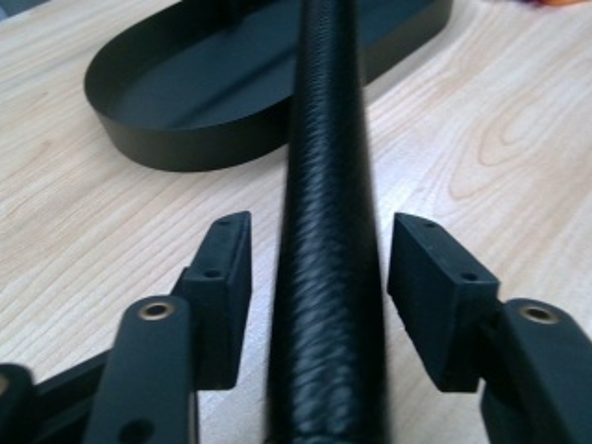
Q: Point (454, 163) — depth? Answer in inches. Format: JSON
A: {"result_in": 8.5}
Q: Between point (36, 121) and point (287, 324), how far is it? Answer in inches. Format: JSON
A: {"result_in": 11.2}
Q: camera to the bar near (326, 230) distance pls
Answer in inches. Format: JSON
A: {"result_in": 3.6}
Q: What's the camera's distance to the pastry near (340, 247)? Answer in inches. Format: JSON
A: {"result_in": null}
